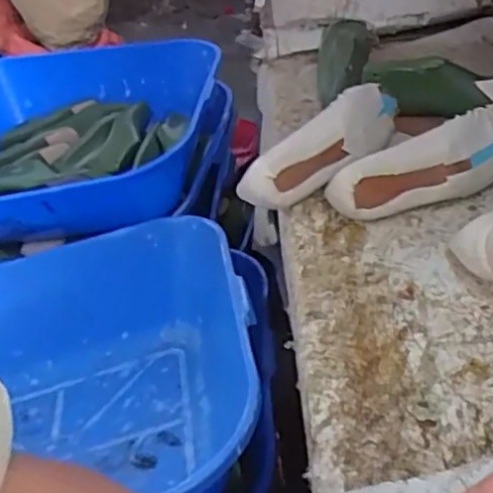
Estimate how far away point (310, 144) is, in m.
0.704
